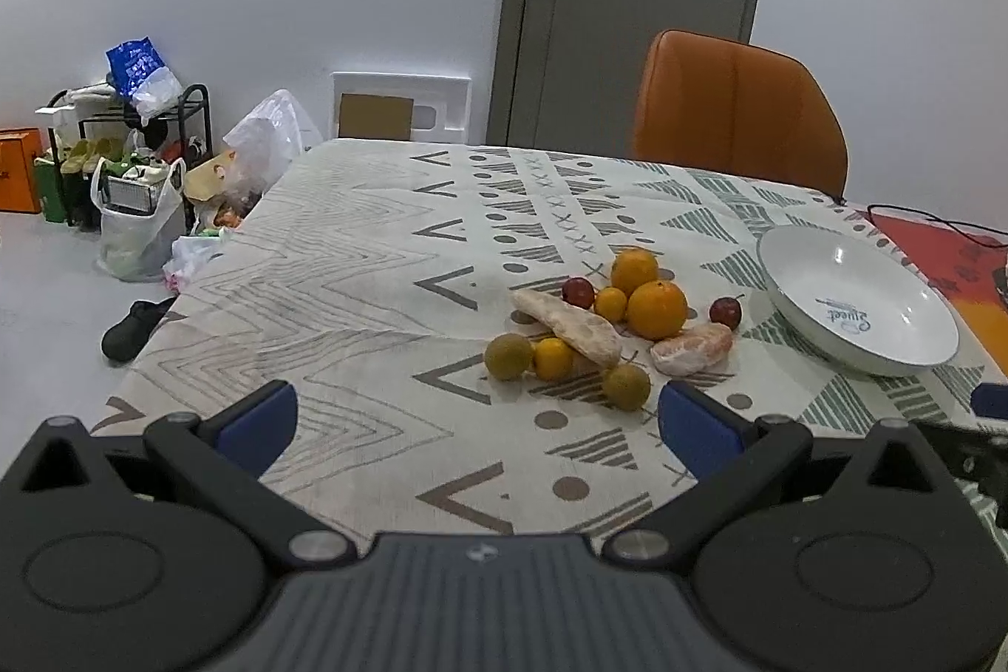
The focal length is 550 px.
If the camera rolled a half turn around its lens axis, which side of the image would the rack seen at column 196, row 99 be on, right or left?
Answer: Right
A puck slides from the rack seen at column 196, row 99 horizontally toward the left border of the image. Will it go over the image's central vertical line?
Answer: No
